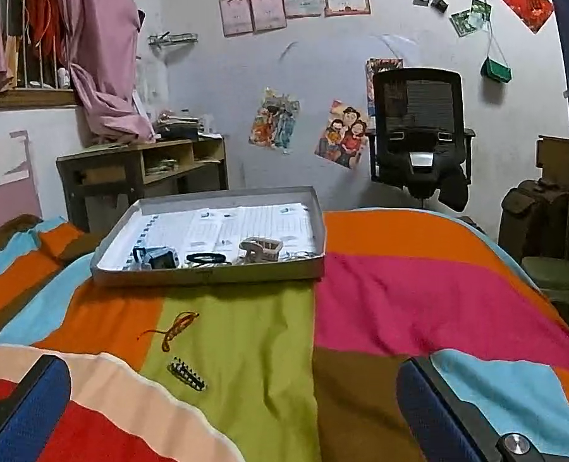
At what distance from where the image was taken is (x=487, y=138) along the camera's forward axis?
223.9 cm

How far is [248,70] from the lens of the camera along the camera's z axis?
2370 mm

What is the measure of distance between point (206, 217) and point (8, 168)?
94.4cm

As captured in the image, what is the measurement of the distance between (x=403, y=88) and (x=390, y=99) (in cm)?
9.0

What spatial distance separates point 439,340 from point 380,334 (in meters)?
0.077

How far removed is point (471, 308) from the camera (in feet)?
1.561

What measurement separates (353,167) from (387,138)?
57.1 centimetres

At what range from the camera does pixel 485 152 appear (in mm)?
2265

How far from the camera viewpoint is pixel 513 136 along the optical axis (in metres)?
2.198

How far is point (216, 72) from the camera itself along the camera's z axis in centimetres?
239.9

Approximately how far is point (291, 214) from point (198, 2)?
2271mm

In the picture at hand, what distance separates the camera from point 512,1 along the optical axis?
194.2 centimetres

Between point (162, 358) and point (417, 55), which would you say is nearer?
point (162, 358)

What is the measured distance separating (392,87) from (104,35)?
1.391 meters

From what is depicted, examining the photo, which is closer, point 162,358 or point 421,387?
point 421,387

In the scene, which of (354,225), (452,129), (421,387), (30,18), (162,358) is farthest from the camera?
(452,129)

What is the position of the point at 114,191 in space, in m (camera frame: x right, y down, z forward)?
(-0.659, -0.161, 1.407)

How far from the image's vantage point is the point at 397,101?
1.779 meters

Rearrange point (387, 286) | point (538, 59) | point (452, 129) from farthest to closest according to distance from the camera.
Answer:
point (538, 59), point (452, 129), point (387, 286)

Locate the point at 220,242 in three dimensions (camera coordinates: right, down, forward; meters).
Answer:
(-0.104, 0.018, 0.628)

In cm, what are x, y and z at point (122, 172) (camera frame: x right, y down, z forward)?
(-61.2, -22.9, 138.5)

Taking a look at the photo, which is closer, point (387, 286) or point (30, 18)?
point (387, 286)

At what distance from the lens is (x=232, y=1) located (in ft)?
7.380
